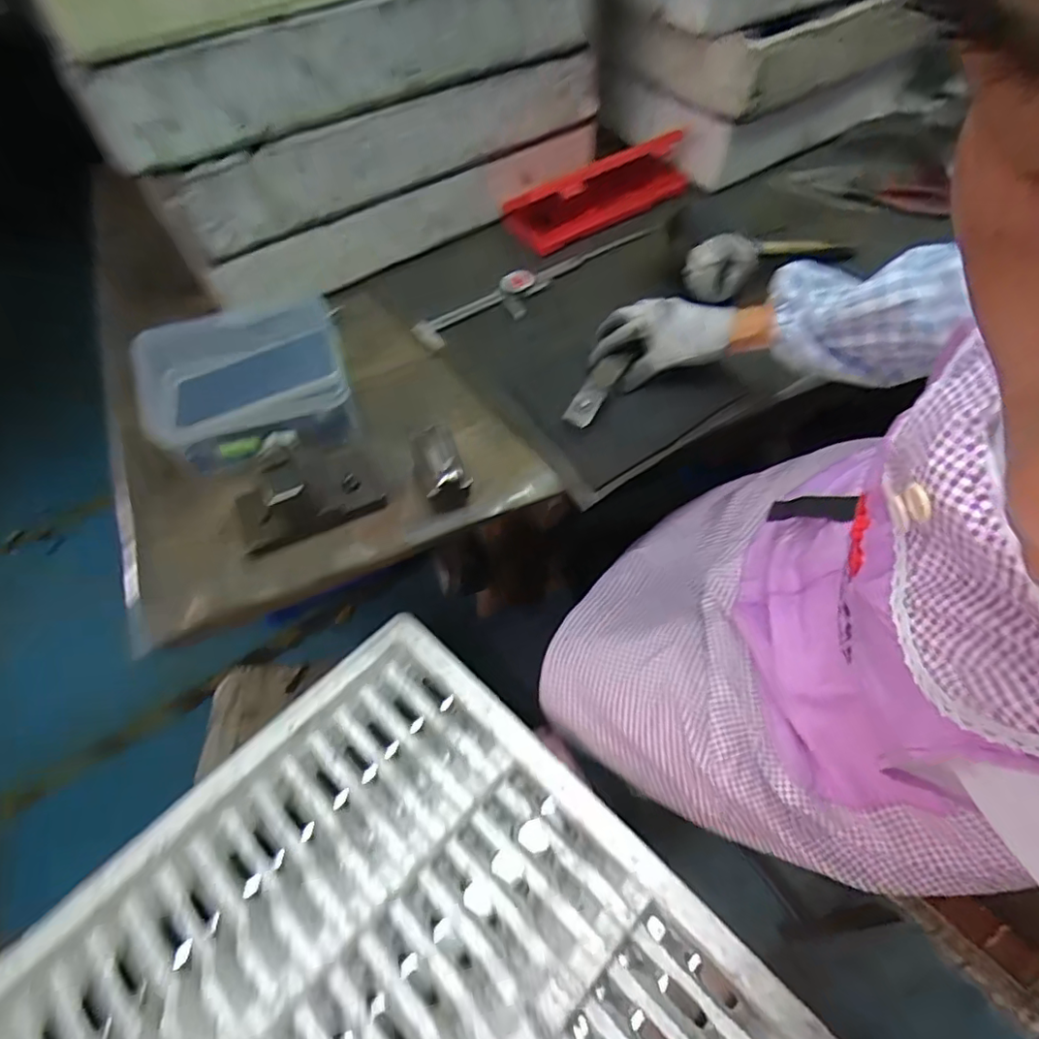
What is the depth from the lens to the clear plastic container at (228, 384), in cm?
55.8
